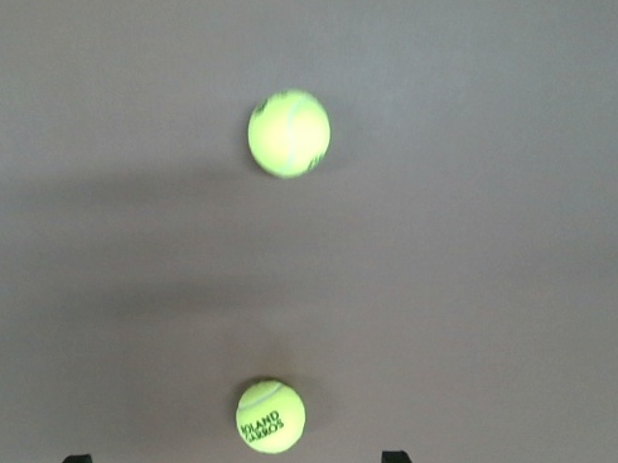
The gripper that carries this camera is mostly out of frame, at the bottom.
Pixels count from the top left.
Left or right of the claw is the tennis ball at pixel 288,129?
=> I'm going with right.
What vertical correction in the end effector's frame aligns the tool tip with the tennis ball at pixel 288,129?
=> Move the gripper 153 mm up.
